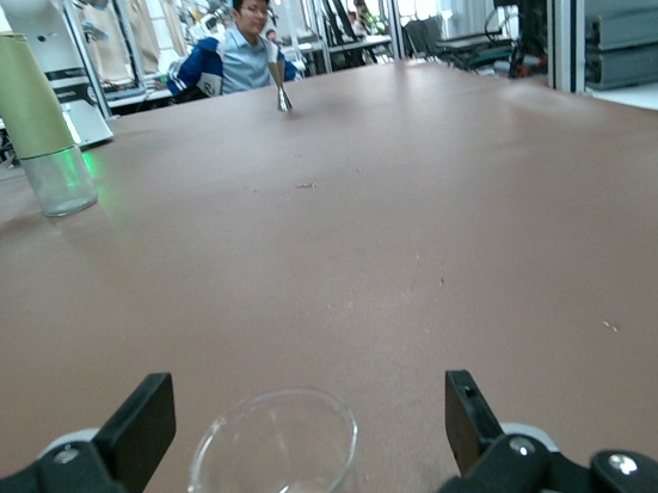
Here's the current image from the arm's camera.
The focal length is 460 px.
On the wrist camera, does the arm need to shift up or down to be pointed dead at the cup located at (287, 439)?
Down.
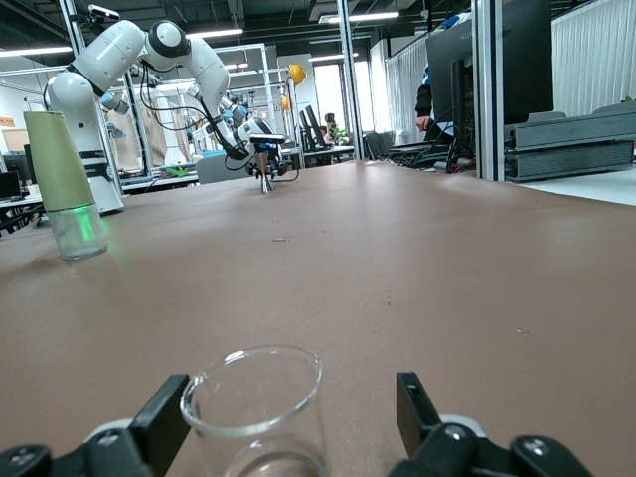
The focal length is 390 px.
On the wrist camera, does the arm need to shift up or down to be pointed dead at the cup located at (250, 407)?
Down.
